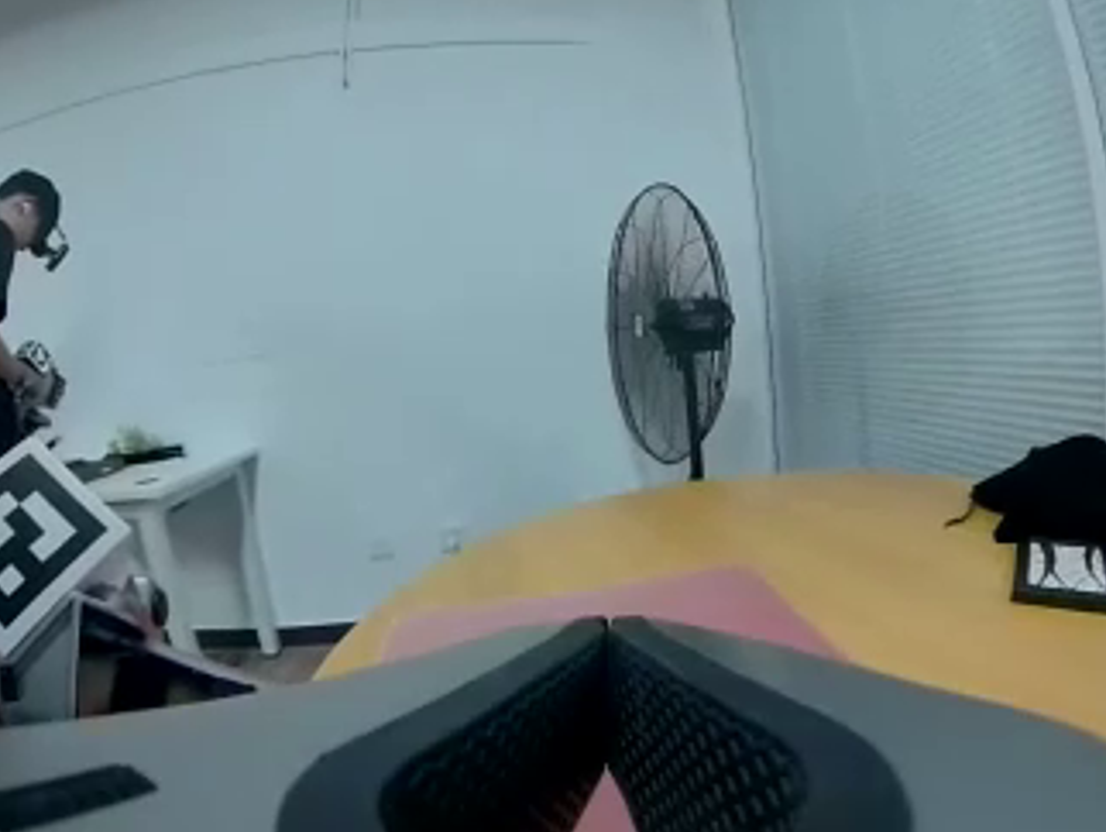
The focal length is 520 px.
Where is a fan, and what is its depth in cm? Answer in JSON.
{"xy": [671, 324], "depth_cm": 138.5}
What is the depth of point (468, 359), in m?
1.626
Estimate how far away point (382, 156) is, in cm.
154.8
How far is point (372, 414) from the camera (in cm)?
156.8
